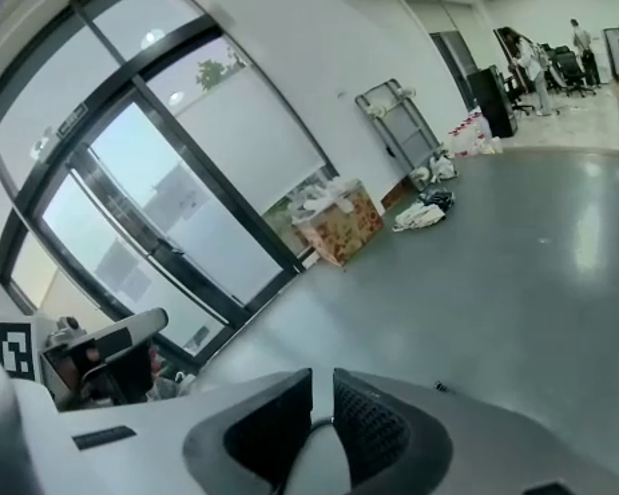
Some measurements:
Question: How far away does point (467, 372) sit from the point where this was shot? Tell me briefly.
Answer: Approximately 0.55 metres.

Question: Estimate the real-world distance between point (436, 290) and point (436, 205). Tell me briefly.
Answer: approx 0.76 metres

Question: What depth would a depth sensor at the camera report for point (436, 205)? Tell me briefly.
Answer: Estimated at 1.37 metres.

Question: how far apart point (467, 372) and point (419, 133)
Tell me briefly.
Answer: I'd say 2.18 metres.

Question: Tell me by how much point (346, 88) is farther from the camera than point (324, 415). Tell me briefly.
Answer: Around 0.89 metres, I think.

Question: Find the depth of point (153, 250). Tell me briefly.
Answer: It's roughly 1.54 metres from the lens.

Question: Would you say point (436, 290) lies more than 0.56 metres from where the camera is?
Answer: Yes

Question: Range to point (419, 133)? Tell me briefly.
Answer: Looks like 1.84 metres.

